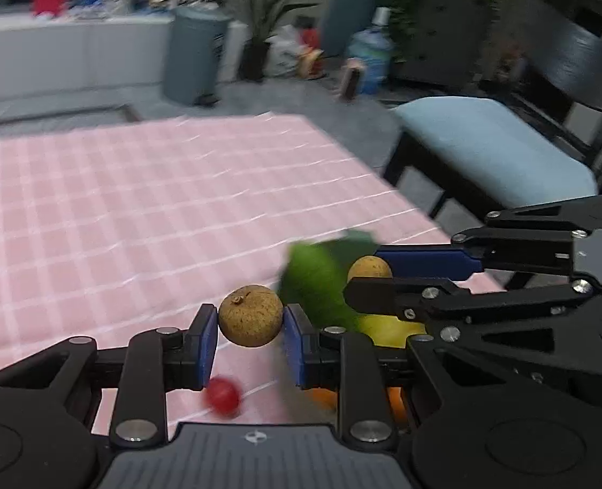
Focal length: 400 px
1. Tell me the distance from the viewpoint to the pink checked cloth at (38, 226). (in m) Round it.
0.35
2. depth from camera for the cushioned chair at (493, 151)
(in m) Round it.
0.66
3. How far do you reckon the grey bin at (195, 55) is from the small red fruit at (223, 394) (m)? Round it.
1.49
4. Range to the round tan longan at (251, 316) (m)? Round it.
0.15
5. camera to the spot at (378, 21) distance pls
(in m) Round it.
2.23
6. Looking at this photo, what's the depth of the small red fruit at (223, 394) (m)? Round it.
0.27
